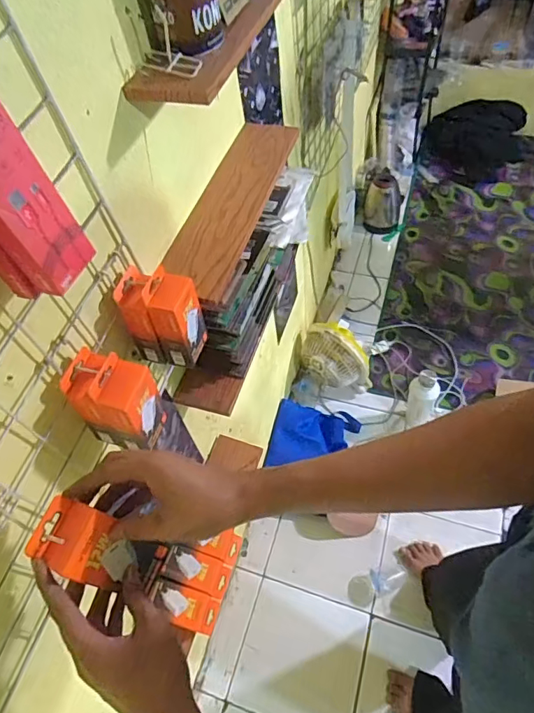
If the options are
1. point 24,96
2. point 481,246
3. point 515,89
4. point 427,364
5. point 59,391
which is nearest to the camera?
point 24,96

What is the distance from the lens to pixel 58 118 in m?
0.42

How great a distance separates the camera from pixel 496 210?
6.952 ft

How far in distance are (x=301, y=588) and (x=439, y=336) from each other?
0.96 m

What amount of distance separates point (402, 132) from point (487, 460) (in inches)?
86.18

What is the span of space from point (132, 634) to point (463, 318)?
1.66 m

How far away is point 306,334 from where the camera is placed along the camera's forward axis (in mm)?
1617

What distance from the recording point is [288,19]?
2.996 ft

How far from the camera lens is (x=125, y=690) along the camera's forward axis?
374mm

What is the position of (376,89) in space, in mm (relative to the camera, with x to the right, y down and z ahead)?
(466, -1148, 2076)

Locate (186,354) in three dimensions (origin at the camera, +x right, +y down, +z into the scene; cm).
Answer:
(-10.1, -0.3, 59.7)

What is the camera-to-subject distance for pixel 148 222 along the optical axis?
60.7cm

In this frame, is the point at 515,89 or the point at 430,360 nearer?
the point at 430,360

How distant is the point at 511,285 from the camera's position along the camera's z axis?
185.2 cm

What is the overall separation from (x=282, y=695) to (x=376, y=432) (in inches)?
29.85

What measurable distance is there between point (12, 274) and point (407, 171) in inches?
89.11

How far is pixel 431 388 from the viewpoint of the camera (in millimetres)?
1374

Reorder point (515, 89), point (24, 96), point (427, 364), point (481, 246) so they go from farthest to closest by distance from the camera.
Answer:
point (515, 89) > point (481, 246) > point (427, 364) > point (24, 96)

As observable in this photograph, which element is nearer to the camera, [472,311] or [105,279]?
[105,279]

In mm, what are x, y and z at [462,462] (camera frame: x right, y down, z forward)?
(149, 80, 381)

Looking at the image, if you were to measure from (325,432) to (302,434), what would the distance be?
0.07m

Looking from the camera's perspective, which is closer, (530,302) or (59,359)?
(59,359)

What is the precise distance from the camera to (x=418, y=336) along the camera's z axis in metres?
1.75
